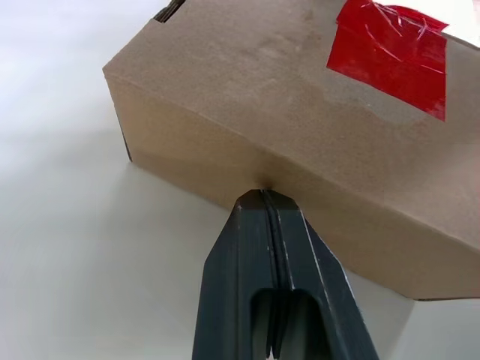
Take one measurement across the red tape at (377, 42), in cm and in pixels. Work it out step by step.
True span ~ 4.4 cm
Edge pixels: (338, 25), (445, 72)
Apparent span = sqrt((445 - 338)**2 + (72 - 25)**2) = 117 px
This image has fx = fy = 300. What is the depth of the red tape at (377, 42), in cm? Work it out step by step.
Depth = focal length * true span / apparent span = 300 * 4.4 / 117 = 11.3 cm
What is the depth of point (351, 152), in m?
0.085
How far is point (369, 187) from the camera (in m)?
0.081
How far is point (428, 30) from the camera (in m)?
0.121
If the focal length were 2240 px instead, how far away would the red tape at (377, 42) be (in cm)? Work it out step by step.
Depth = focal length * true span / apparent span = 2240 * 4.4 / 117 = 84.2 cm
